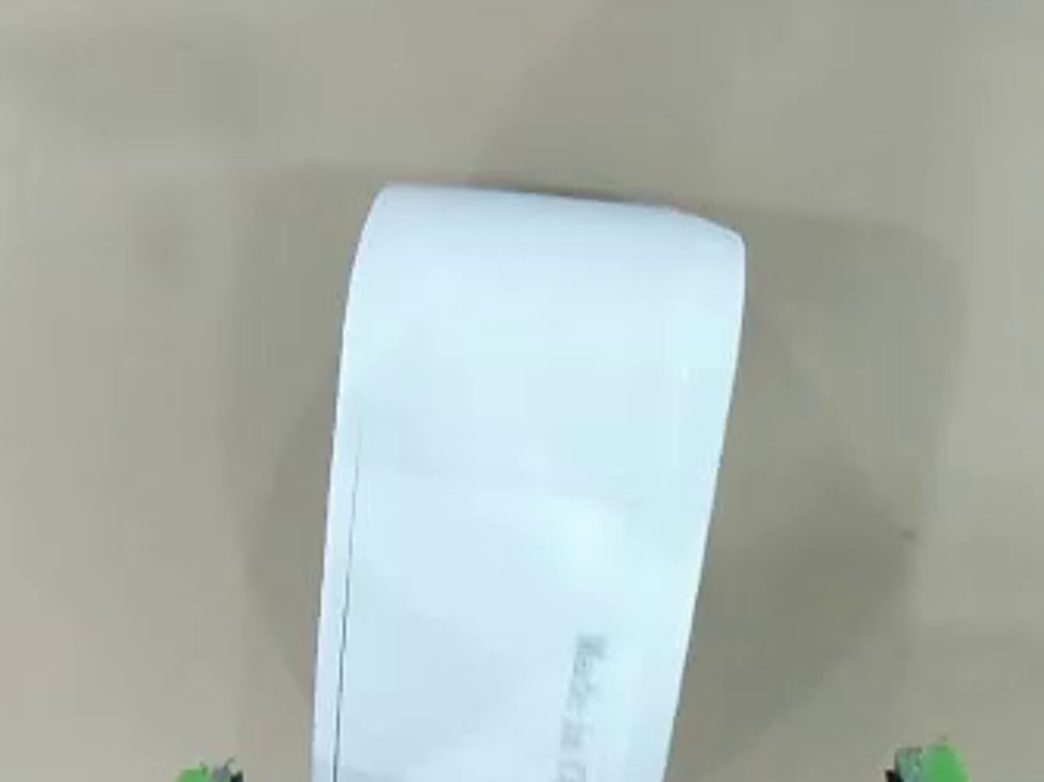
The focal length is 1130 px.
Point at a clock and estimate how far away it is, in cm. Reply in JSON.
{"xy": [515, 624], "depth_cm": 13.4}
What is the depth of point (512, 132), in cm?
18.8
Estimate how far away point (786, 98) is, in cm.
18.6
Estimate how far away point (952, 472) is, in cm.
20.4
